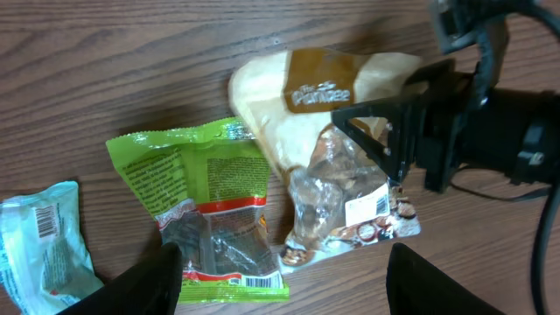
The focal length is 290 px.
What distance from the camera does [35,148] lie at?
0.782 feet

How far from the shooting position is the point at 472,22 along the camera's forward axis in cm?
16.4

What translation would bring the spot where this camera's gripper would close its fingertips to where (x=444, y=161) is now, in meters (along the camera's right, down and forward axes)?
(0.109, -0.032, 0.090)

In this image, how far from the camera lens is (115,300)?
0.062 metres

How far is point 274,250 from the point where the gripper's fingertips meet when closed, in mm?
224

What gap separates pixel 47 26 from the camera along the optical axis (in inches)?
8.74

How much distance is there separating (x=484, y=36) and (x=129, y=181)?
26.8 cm

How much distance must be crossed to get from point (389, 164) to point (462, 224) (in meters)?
0.226

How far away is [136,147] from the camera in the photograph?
0.753 feet

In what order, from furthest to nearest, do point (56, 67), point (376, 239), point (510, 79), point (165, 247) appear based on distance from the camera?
1. point (510, 79)
2. point (376, 239)
3. point (56, 67)
4. point (165, 247)

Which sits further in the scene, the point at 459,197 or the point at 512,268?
the point at 512,268

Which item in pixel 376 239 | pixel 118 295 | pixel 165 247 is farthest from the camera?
pixel 376 239

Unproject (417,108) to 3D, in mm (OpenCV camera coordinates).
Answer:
(88, -32, 181)

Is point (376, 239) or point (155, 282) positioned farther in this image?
point (376, 239)

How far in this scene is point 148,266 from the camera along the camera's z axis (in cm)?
7.7

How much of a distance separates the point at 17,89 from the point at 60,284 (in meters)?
0.162

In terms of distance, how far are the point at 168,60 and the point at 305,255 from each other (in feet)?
0.726

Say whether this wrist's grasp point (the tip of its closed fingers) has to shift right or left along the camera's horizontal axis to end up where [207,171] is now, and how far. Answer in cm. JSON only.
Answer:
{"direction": "left", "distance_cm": 6.1}

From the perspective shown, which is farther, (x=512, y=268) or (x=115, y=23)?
(x=512, y=268)

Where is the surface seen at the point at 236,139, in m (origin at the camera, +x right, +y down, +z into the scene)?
(-0.040, -0.017, 0.258)

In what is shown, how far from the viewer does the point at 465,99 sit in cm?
17.7

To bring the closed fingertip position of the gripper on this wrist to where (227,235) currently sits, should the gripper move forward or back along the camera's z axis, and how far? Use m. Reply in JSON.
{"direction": "forward", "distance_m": 0.145}

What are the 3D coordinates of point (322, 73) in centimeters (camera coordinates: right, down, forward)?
(3.4, -7.0, 23.3)

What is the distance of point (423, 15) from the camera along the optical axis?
0.288 m

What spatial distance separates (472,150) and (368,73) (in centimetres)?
10.4

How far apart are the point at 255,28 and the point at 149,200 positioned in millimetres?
178

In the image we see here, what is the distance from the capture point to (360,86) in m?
0.252
